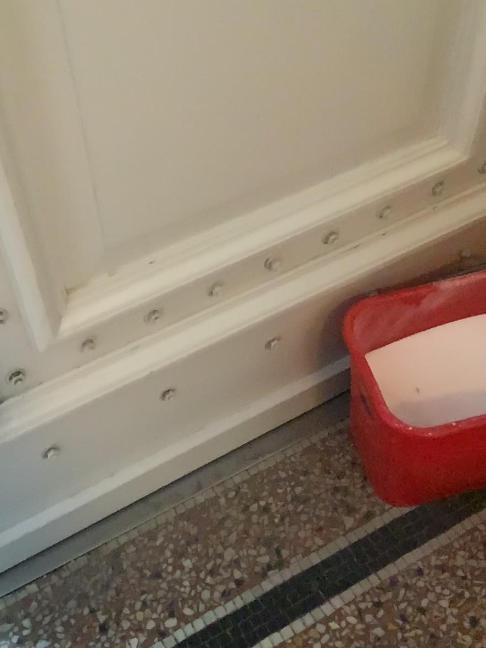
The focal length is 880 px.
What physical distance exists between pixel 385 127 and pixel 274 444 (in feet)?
1.82

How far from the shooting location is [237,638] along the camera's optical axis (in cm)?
122

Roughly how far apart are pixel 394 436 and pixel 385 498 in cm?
18

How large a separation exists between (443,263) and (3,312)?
27.8 inches

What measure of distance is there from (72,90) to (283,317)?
0.52 meters

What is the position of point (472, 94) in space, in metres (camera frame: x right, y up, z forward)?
(0.29, 0.29, 1.10)

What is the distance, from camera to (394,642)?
121cm

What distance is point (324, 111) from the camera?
39.4 inches

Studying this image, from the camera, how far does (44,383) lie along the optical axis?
3.52ft

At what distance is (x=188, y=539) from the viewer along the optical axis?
132cm

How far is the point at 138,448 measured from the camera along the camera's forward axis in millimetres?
1277

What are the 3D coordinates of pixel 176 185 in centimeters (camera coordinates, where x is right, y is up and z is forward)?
(-7, 15, 96)

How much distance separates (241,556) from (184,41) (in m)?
0.77

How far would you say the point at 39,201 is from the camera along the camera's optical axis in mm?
887

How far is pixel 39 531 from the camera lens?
1.27 m

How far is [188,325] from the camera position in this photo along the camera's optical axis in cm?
113

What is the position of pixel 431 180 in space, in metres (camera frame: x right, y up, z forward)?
(0.26, 0.20, 1.21)
